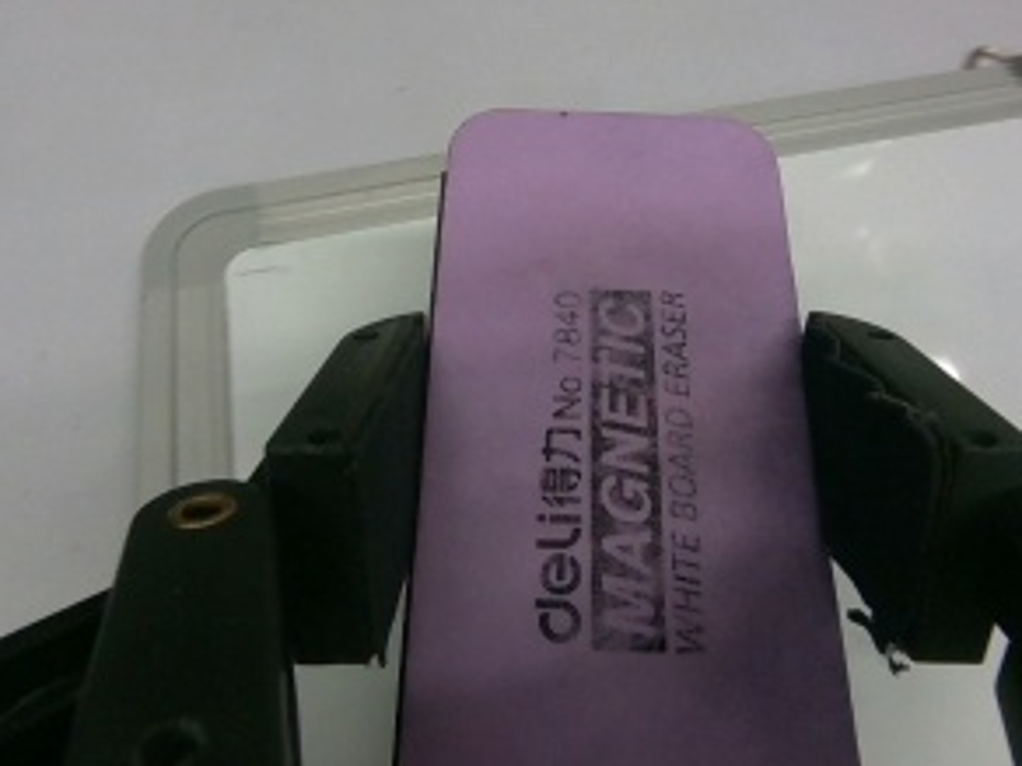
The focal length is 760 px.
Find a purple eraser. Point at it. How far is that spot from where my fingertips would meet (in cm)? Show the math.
Where the fingertips would meet: at (607, 397), depth ~ 11.4 cm
Purple eraser: at (628, 634), depth ~ 7.7 cm
Forward = object depth - fingertip depth = 7.7 - 11.4 = -3.7 cm
Right of the fingertips ~ -0.1 cm
Down from the fingertips ~ 2.2 cm
Distance = sqrt(forward**2 + right**2 + down**2) = sqrt((-3.7)**2 + (-0.1)**2 + 2.2**2) = 4.3 cm
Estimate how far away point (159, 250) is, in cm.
16.6
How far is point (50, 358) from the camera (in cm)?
16.6
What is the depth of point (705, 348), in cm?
9.1
